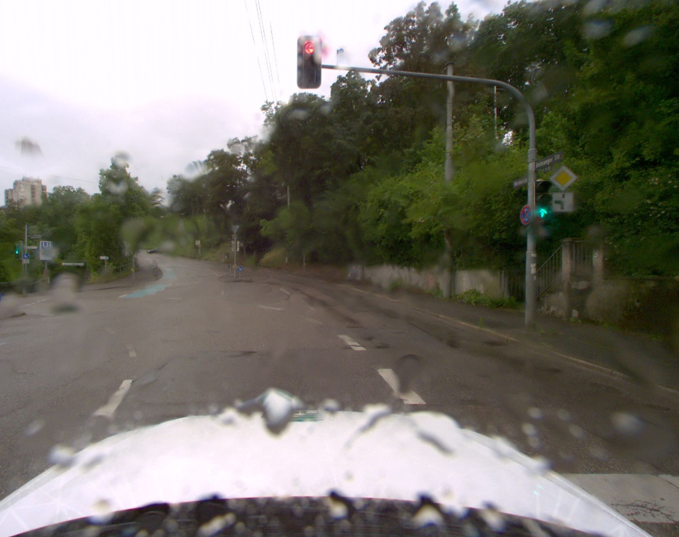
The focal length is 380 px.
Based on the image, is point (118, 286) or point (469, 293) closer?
point (469, 293)

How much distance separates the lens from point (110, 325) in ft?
31.8

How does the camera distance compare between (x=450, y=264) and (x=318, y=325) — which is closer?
(x=318, y=325)

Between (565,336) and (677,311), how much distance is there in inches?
71.7

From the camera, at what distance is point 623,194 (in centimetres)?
875

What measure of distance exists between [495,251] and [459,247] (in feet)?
7.05

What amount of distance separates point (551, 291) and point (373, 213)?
1124 centimetres

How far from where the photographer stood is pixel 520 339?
8047 millimetres

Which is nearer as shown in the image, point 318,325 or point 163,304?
point 318,325

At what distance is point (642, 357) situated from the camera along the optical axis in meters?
6.54

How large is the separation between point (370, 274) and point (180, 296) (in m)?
13.0

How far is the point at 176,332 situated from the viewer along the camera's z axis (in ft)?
28.0

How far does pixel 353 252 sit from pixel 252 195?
117ft

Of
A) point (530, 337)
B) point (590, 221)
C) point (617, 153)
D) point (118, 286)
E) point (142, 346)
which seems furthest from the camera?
point (118, 286)

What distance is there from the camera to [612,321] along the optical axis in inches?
360

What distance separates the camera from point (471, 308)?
1252cm

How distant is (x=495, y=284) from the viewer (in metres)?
13.4

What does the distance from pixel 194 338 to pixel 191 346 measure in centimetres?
75

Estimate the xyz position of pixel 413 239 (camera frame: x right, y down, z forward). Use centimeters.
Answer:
(346, -142, 1909)

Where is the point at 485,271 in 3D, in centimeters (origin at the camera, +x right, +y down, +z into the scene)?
(492, 9, 1390)

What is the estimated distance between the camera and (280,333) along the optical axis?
841cm

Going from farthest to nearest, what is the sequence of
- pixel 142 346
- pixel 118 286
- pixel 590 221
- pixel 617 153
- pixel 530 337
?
pixel 118 286 > pixel 590 221 > pixel 617 153 > pixel 530 337 > pixel 142 346

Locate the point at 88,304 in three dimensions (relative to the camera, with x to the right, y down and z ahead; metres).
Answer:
(-11.37, 1.63, 15.47)
